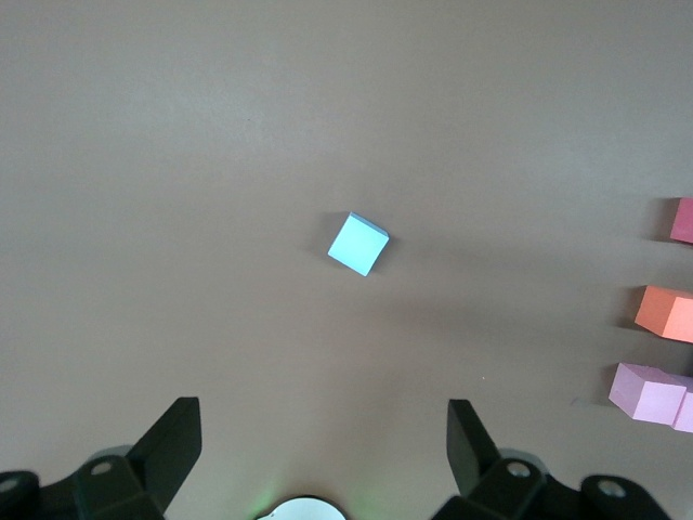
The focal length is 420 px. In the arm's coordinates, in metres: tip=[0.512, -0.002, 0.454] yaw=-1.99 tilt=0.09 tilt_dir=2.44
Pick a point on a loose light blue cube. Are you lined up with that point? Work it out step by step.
Loose light blue cube: at (360, 243)
Spot straight below the gripper: (349, 259)
Gap right in the picture ≈ 0.014 m
Gap up in the picture ≈ 0.022 m
Picture right, in the arm's axes = (cos(yaw), sin(yaw)) = (cos(-1.99), sin(-1.99)) = (-0.407, -0.913)
Picture up, in the arm's axes = (-sin(yaw), cos(yaw)) = (0.913, -0.407)
Move = gap right × picture right + gap up × picture up = 0.014 × (-0.407, -0.913) + 0.022 × (0.913, -0.407) = (0.014, -0.022) m
New position = tip + move = (0.512, -0.002) + (0.014, -0.022) = (0.526, -0.024) m
Length of the move = √(0.014² + (-0.022)²) = 0.026 m
Lined up (within 0.02 m)? 0.026 ≥ 0.02, so no
